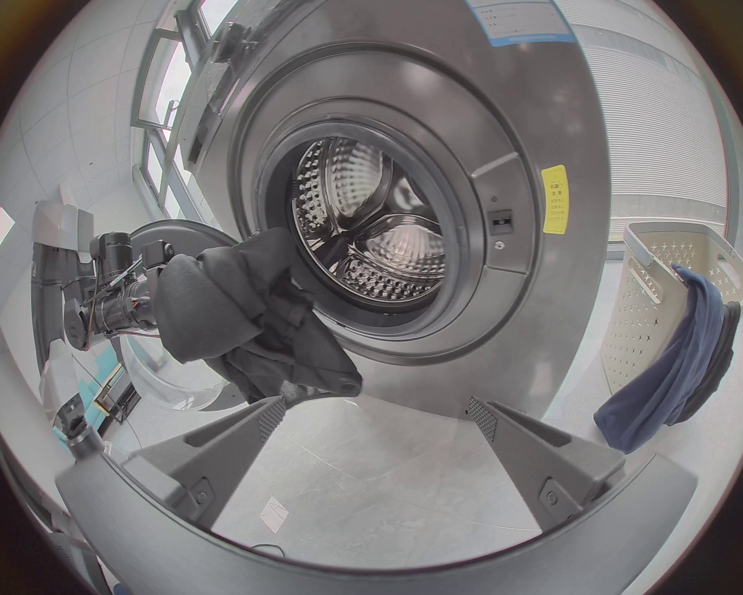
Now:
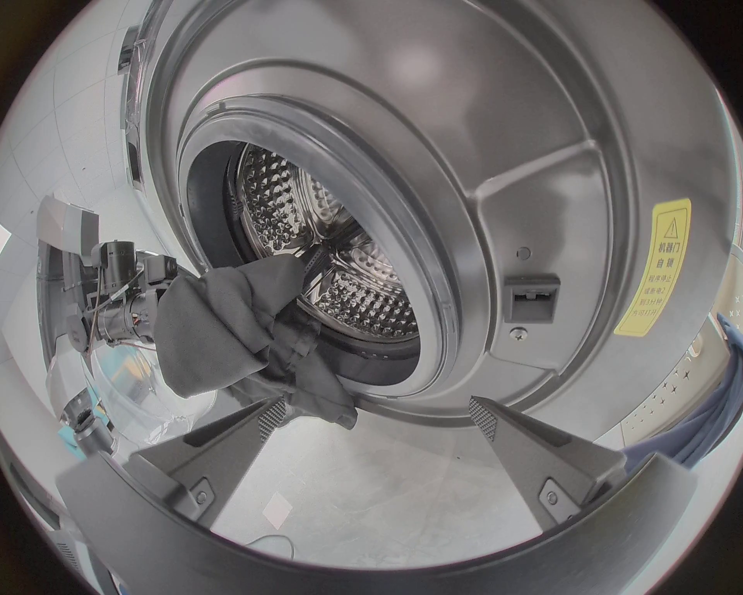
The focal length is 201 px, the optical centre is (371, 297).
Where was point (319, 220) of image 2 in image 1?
[340, 214]
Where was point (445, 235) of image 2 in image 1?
[460, 193]
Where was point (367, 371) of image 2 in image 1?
[393, 321]
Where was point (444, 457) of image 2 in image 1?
[452, 420]
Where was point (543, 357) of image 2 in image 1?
[517, 264]
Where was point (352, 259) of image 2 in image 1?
[367, 249]
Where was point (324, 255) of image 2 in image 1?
[343, 245]
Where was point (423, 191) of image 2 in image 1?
[451, 174]
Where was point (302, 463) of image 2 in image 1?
[316, 439]
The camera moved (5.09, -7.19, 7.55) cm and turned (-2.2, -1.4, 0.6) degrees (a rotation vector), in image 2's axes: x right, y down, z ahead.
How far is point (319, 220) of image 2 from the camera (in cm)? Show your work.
In image 1: (340, 214)
Lens distortion: small
With the camera's turn undone = (340, 214) rotated by (2.2, 1.4, -0.6) degrees = (344, 205)
Shift in x = 344 - 319 = 25 px
Pixels from centre = 344 - 371 = -27 px
Depth = (focal length · move right - pixels from centre · move ahead) / shift = (201 · 5.09 - (-27) · 7.55) / 25 = (1023.09 - (-203.85)) / 25 = 1226.94 / 25 = 49.1 cm
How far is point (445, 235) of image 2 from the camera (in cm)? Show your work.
In image 1: (460, 193)
Lens distortion: too large to triangulate
Estimated depth ≈ 7.1 cm
